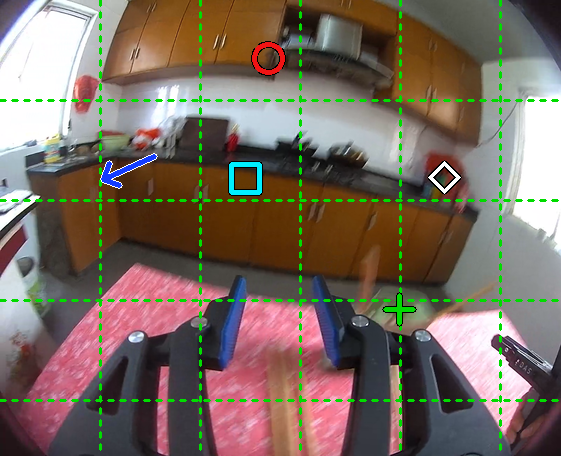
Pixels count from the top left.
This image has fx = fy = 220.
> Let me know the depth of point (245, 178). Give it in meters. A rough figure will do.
1.3
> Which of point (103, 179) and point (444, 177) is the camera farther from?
point (444, 177)
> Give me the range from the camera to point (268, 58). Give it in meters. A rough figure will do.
1.2
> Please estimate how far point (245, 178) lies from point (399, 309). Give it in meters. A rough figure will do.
1.2
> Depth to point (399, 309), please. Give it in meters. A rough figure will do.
0.3
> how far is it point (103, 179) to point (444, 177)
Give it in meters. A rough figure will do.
2.8
